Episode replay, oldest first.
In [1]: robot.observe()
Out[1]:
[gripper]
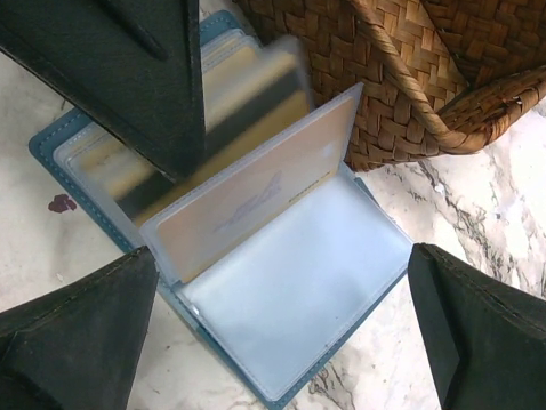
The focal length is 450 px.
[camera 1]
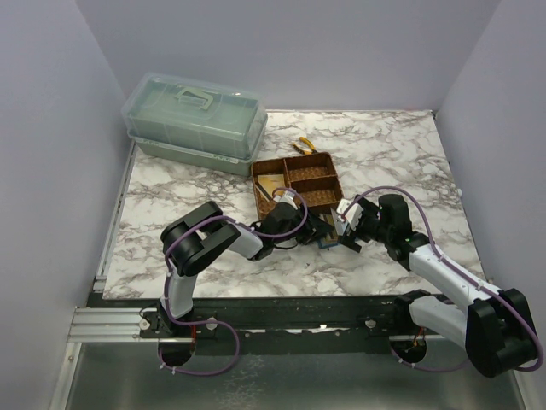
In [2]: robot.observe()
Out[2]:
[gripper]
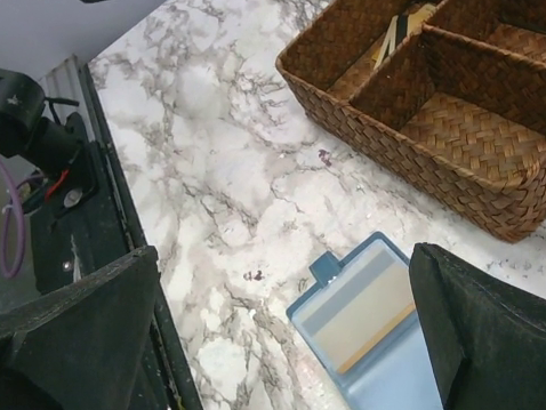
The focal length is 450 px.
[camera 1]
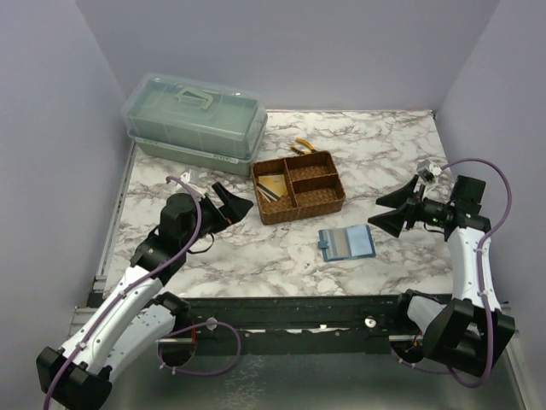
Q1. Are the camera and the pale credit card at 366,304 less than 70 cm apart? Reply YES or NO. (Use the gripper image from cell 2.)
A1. YES.

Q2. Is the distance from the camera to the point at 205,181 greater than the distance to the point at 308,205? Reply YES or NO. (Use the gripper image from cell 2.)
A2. YES.

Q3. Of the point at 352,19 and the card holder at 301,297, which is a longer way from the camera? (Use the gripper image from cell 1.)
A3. The card holder at 301,297.

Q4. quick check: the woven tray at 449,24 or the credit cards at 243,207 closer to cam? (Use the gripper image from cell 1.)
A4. The credit cards.

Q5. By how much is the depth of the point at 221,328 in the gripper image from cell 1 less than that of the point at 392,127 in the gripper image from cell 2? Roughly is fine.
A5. 20 cm.

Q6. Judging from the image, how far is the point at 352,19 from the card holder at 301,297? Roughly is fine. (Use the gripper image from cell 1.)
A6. 13 cm.

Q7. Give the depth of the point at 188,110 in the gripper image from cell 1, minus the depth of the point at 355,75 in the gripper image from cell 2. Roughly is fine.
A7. -34 cm.

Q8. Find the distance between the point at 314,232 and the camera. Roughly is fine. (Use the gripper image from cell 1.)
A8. 22 cm.

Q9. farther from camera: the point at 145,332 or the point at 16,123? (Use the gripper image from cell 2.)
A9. The point at 16,123.

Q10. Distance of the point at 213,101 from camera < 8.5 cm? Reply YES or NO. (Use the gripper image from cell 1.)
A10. NO.

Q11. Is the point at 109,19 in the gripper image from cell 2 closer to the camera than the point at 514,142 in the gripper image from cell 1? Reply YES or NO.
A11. NO.

